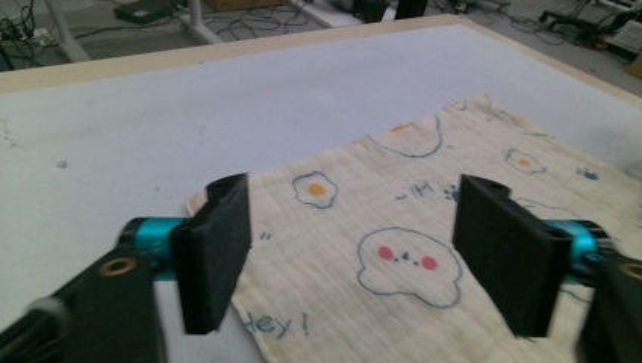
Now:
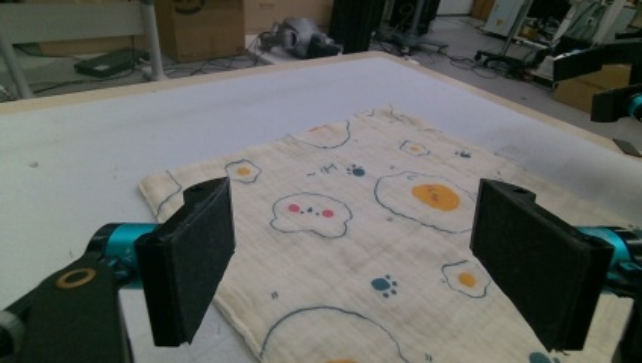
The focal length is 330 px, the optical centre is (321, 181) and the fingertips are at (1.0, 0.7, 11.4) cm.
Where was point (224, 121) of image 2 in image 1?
[286, 110]
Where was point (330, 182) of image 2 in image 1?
[426, 211]
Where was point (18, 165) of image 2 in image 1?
[46, 165]
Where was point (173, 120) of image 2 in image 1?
[224, 104]
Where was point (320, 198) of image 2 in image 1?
[416, 238]
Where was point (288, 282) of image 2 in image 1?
out of view
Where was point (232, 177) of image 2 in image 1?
[302, 198]
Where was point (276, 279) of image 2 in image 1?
out of view
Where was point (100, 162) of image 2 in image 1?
[140, 164]
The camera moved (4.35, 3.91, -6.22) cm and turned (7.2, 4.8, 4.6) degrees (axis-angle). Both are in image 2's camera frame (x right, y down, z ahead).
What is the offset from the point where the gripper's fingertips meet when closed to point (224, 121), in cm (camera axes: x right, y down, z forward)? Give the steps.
Same point in image 1: (286, 110)
Lens distortion: small
Corrected for the turn = (286, 110) rotated by (-7.2, -4.8, -4.6) degrees = (255, 156)
Disparity in y = 156 - 121 = 35 px
Pixels from centre = 156 - 181 = -25 px
Depth = (focal length * move down - pixels from centre * move ahead) / disparity = (330 * 3.91 - (-25) * (-6.22)) / 35 = (1290.3 - 155.5) / 35 = 1134.8 / 35 = 32.4 cm
Right of the camera = (x - centre x) * depth / focal length = (224 - 321) * 32.4 / 330 = -9.5 cm
Down from the camera = (y - centre y) * depth / focal length = (121 - 181) * 32.4 / 330 = -5.9 cm
Offset = (right, down, depth) - fingertips = (-9.5, -5.9, 32.4) - (1.0, 0.7, 11.4) = (-10.5, -6.6, 21.0) cm
Would the fingertips close on that exact spot? no
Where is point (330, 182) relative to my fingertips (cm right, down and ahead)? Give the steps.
Same point in image 1: (426, 211)
Lens distortion: small
Corrected for the turn = (426, 211) rotated by (-7.2, -4.8, -4.6) degrees = (402, 245)
Disparity in x = 402 - 330 = 72 px
Pixels from centre = 402 - 321 = 81 px
Depth = (focal length * move right - pixels from centre * move ahead) / disparity = (330 * 4.35 - 81 * (-6.22)) / 72 = (1435.5 - (-503.82)) / 72 = 1939.32 / 72 = 26.9 cm
Right of the camera = (x - centre x) * depth / focal length = (330 - 321) * 26.9 / 330 = 0.7 cm
Down from the camera = (y - centre y) * depth / focal length = (182 - 181) * 26.9 / 330 = 0.1 cm
Offset = (right, down, depth) - fingertips = (0.7, 0.1, 26.9) - (1.0, 0.7, 11.4) = (-0.3, -0.6, 15.5) cm
Would the fingertips close on that exact spot? no
